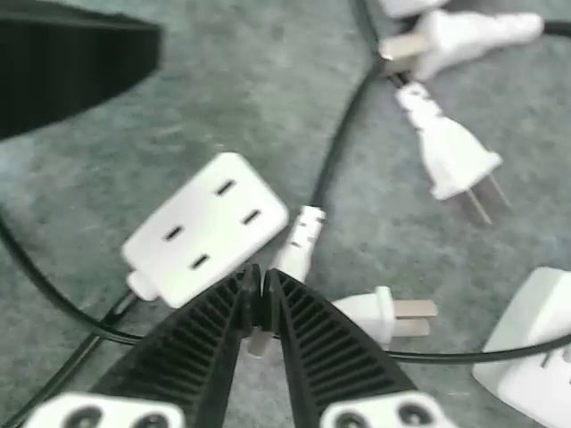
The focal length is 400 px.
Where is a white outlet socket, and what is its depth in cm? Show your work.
Pixel: (206, 226)
Edges: (135, 291), (262, 181)
Size in the image = √((262 - 135)² + (291 - 181)²) = 168 px
Physical size ≈ 6.0 cm
Depth = focal length × physical size / size in the image = 400 × 6.0 / 168 = 14.3 cm
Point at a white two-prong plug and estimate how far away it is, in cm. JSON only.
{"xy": [296, 242], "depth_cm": 15.0}
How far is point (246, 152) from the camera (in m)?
0.150
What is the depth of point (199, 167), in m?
0.150
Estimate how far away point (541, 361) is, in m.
0.138
